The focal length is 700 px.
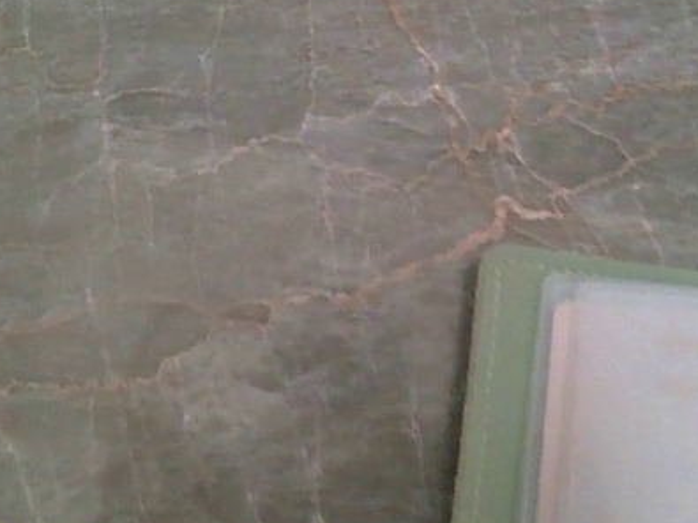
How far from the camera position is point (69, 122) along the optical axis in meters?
0.150

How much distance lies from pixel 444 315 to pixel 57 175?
87 millimetres

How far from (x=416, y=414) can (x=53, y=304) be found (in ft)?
0.258

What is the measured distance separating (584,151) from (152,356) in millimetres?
101

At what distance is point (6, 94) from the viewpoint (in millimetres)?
150

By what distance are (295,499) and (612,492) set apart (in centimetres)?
6.3

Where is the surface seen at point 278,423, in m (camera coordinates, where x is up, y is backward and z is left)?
(-0.033, -0.142, 0.015)

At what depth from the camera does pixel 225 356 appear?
14.4 cm

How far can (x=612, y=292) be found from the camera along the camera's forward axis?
137 mm

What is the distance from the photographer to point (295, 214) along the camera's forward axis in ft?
0.485

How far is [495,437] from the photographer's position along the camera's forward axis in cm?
13.3

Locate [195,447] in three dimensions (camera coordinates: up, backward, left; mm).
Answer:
(-38, -141, 31)

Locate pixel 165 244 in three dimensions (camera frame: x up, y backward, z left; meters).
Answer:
(0.003, -0.146, 0.038)

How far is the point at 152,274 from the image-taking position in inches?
5.73

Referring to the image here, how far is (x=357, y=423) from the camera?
14.2 centimetres

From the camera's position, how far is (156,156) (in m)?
0.149

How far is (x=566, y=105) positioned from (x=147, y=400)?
0.109 meters
